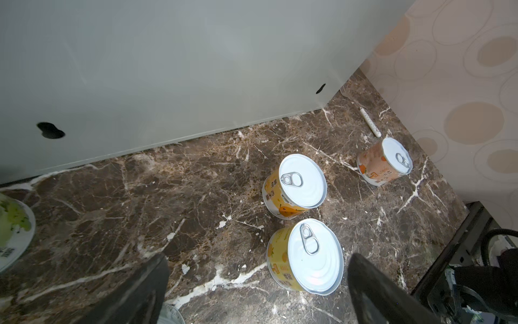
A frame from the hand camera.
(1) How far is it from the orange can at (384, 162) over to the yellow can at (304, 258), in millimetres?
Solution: About 252 millimetres
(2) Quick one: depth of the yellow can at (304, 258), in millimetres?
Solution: About 204 millimetres
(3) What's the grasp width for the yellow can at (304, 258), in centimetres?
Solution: About 9.2 centimetres
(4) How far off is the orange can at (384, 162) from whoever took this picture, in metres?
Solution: About 0.342 metres
